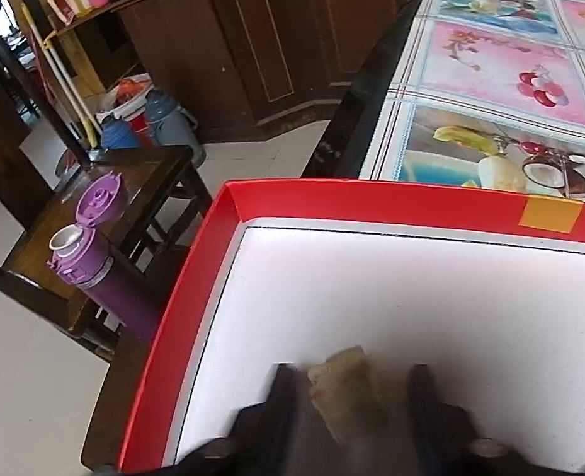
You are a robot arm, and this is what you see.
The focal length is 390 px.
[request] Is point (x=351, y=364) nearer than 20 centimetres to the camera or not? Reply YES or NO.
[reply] YES
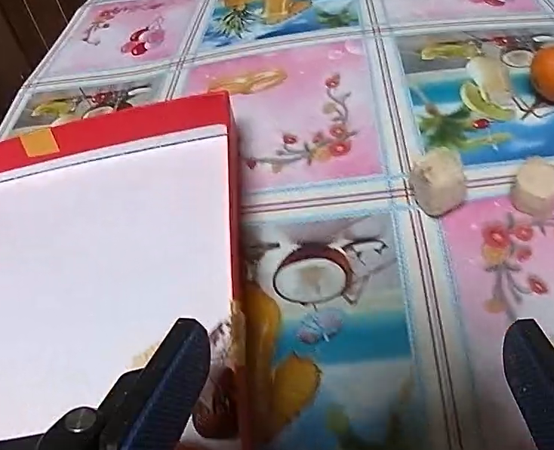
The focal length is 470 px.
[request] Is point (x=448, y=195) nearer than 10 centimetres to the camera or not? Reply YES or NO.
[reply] NO
